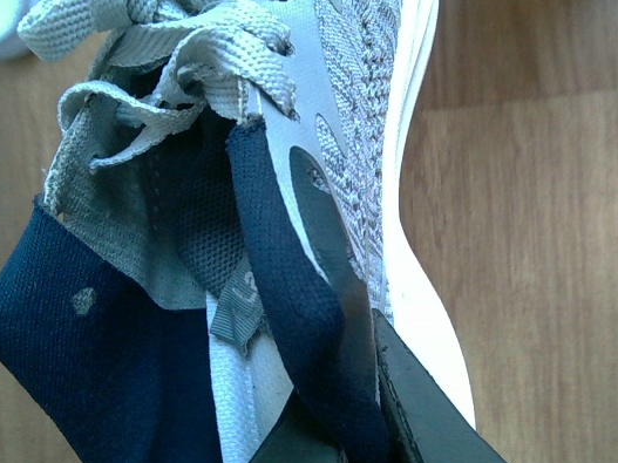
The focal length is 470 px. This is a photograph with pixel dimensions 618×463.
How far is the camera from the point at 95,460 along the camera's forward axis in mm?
99

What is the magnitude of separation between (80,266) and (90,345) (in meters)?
0.02

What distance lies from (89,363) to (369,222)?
66 mm

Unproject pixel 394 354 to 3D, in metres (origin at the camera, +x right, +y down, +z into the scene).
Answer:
(0.014, 0.021, 0.078)

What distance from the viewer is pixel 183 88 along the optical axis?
0.08 m

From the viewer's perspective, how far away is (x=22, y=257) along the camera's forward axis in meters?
0.09

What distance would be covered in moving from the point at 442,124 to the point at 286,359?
19.8cm

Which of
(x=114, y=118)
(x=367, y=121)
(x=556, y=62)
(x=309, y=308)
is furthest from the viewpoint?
(x=556, y=62)

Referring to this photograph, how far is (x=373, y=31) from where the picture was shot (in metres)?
0.13

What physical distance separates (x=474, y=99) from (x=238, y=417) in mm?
194

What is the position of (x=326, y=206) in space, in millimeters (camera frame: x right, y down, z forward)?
(3, -4, 72)

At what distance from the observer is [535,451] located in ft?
0.79

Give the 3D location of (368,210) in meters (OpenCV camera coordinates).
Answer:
(0.014, -0.005, 0.107)

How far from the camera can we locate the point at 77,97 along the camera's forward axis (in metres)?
0.08

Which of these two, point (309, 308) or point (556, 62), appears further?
point (556, 62)

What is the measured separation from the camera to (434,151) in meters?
0.24

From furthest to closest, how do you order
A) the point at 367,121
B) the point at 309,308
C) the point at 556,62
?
the point at 556,62, the point at 367,121, the point at 309,308

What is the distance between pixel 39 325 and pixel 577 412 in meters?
0.25

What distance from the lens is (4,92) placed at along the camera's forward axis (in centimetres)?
31.3

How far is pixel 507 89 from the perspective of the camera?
0.733 ft

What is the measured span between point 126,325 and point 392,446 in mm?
61

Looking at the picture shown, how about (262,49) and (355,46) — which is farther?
(355,46)

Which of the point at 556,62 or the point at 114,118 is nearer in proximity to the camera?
the point at 114,118
